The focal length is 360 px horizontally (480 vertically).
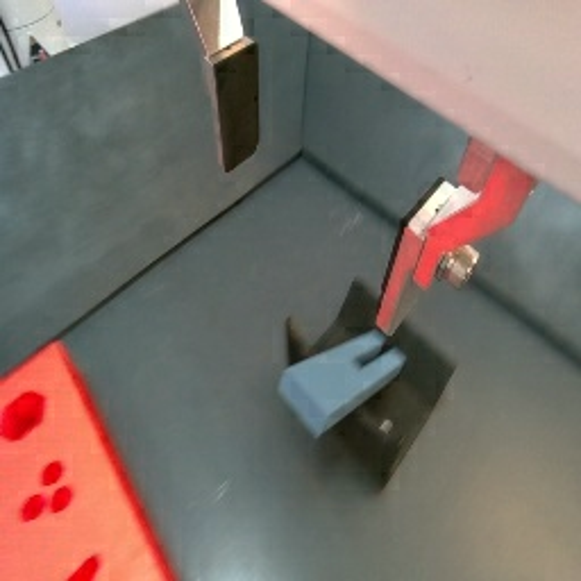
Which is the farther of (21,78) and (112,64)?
(112,64)

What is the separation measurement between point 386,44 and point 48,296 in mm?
434

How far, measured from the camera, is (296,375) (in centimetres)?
25.0

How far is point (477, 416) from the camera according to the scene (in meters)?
0.341

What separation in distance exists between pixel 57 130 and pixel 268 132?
0.891ft

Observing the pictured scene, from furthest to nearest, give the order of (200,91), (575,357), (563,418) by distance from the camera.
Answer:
(200,91), (575,357), (563,418)

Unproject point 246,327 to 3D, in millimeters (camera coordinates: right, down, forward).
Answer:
(-42, 30, 404)

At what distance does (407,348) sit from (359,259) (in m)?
0.125

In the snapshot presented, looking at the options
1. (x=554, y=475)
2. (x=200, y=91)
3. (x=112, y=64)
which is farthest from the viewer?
(x=200, y=91)

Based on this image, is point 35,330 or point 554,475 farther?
point 35,330

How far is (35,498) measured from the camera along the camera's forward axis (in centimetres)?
27.1

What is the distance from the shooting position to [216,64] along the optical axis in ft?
0.447

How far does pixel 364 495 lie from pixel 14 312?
38.7cm

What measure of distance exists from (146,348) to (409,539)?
0.972 ft

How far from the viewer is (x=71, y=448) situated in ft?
0.942

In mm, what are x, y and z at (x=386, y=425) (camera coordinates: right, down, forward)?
(95, 92, 328)

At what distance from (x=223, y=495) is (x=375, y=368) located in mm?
159

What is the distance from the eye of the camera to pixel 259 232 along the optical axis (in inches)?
19.02

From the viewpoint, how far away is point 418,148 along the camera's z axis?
0.460 metres

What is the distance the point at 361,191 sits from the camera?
1.641ft

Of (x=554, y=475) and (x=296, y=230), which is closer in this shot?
(x=554, y=475)

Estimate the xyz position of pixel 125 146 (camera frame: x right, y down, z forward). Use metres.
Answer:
(-0.194, -0.135, 0.435)

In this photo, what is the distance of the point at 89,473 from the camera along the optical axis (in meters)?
0.277
